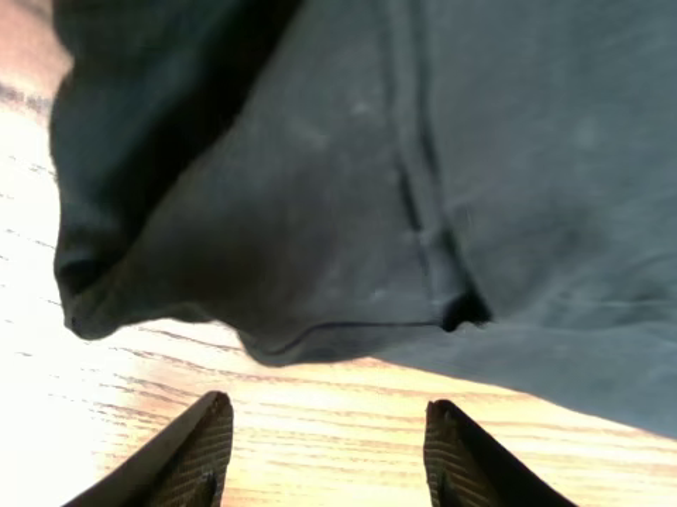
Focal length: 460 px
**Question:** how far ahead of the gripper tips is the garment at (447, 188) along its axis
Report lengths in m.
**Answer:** roughly 0.032 m

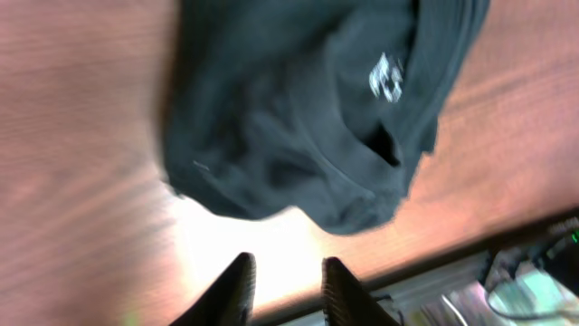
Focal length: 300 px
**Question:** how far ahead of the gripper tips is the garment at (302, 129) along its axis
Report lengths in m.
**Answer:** roughly 0.072 m

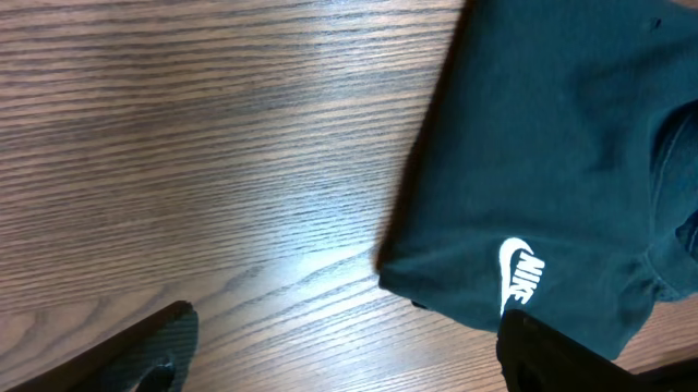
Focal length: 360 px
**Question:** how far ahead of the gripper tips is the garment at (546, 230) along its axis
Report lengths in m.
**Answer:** roughly 0.103 m

